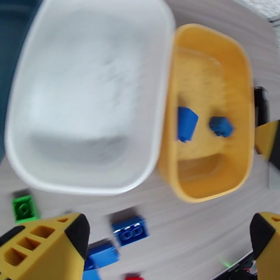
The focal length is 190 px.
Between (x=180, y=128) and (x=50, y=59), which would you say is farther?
(x=180, y=128)

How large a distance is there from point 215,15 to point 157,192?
1.213 ft

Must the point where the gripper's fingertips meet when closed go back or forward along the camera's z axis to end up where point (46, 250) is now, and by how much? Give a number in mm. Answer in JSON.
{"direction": "back", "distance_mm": 32}

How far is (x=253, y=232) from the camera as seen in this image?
0.083m

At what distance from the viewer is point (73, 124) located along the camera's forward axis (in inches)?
9.14

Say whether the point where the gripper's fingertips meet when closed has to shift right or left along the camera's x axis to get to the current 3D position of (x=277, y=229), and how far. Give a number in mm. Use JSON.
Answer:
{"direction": "right", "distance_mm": 45}

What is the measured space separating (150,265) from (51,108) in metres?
0.299

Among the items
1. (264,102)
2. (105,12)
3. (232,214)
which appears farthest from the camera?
(232,214)

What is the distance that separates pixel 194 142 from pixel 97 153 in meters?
0.160

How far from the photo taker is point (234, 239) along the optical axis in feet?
1.272

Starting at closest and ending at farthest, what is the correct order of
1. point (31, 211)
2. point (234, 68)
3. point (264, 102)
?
point (31, 211) → point (234, 68) → point (264, 102)

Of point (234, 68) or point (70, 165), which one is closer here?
point (70, 165)

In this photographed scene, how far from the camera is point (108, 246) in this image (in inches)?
9.77

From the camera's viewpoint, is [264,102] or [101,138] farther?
[264,102]

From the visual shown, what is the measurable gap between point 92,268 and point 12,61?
11.64 inches

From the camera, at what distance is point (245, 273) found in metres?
0.366

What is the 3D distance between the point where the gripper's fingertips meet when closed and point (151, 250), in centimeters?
24.6

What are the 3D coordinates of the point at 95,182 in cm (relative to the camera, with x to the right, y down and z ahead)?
(-4.8, 4.4, 20.0)

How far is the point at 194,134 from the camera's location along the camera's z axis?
0.311 m

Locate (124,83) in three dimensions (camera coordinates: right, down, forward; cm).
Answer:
(-2.2, -7.5, 25.1)

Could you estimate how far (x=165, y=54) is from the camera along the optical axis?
0.674 feet

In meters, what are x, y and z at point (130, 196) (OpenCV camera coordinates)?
(-0.014, 0.082, 0.273)

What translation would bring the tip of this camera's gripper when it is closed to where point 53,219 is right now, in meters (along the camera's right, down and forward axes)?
(-0.056, -0.009, -0.010)

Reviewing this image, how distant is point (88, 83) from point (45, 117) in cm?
7.0

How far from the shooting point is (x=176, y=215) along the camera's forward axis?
30.8cm

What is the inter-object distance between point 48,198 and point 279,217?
9.68 inches

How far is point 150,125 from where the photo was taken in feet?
0.708
